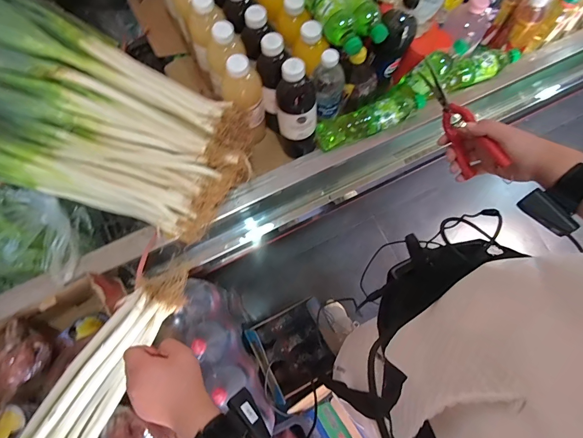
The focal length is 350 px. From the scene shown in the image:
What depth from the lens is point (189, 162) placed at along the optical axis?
67.5cm

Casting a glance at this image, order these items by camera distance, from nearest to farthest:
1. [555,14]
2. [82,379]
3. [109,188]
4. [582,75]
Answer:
[82,379], [109,188], [555,14], [582,75]

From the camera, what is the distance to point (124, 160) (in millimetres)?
701

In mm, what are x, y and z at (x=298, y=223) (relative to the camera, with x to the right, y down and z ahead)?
(22, 14, 1029)

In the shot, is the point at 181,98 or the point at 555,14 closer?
the point at 181,98

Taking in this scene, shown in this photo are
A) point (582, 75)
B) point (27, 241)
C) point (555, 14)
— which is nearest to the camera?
point (27, 241)

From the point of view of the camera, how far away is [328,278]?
144.8 cm

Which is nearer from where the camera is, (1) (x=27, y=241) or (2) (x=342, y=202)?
(1) (x=27, y=241)

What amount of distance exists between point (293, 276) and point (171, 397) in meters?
1.17

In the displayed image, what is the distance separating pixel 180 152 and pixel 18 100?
35.2 centimetres

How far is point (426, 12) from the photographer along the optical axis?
74.2 cm

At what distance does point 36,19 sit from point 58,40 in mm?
68

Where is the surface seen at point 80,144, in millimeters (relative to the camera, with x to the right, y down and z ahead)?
(-427, -150, 703)

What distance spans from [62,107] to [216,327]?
57.6 cm

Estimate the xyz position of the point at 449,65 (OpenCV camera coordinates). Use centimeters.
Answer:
(34.4, -33.3, 75.6)

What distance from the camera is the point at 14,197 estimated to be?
2.455 ft

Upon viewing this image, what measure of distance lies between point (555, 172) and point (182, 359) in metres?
0.56

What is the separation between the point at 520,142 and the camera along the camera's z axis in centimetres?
47.4

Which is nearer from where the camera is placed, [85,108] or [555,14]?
[85,108]

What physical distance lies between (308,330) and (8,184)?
2.918 ft

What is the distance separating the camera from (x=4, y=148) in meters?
0.68

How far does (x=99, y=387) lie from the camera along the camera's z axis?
22.86 inches

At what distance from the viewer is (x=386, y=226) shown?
1.60 metres
